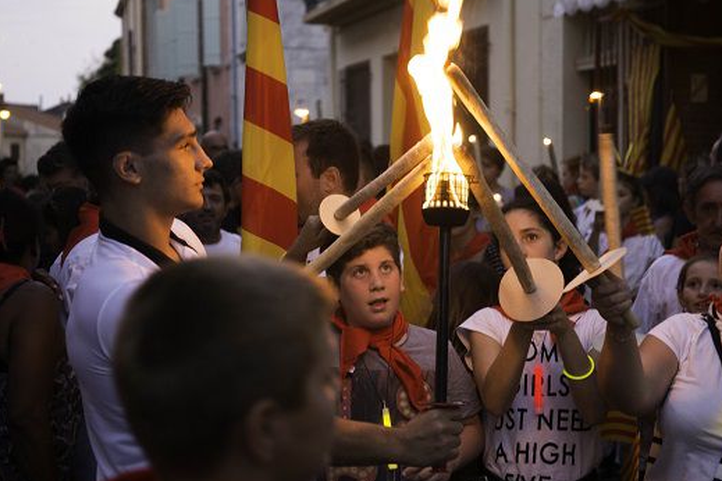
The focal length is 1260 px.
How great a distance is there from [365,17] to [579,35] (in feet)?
25.6

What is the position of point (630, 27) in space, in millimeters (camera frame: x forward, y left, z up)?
(12103, -2598, 2055)

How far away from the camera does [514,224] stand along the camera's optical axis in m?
4.42

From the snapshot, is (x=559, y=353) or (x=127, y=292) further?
(x=559, y=353)

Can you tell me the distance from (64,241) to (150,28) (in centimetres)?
4531

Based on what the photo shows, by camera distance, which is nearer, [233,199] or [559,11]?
[233,199]

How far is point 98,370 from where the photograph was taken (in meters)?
2.88

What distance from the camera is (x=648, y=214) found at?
812cm

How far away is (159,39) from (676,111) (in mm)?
31618

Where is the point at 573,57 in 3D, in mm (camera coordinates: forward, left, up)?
(13489, -2282, 1961)

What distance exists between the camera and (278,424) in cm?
179

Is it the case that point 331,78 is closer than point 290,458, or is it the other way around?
point 290,458

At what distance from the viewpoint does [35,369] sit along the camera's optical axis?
4065 millimetres

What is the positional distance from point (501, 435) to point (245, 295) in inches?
98.4

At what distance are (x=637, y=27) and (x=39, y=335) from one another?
8.52 metres

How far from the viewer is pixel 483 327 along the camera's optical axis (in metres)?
4.14

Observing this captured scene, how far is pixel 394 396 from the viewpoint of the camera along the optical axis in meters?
3.89

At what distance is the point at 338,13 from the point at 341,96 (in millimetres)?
1886

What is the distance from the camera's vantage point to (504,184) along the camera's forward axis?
15.4 meters

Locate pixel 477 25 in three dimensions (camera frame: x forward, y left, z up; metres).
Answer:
(15.77, -1.46, 2.69)

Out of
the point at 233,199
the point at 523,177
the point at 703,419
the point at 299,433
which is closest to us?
the point at 299,433

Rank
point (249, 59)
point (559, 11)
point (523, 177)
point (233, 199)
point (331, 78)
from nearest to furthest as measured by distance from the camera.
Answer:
point (523, 177) < point (249, 59) < point (233, 199) < point (559, 11) < point (331, 78)

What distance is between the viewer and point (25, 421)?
13.3 feet
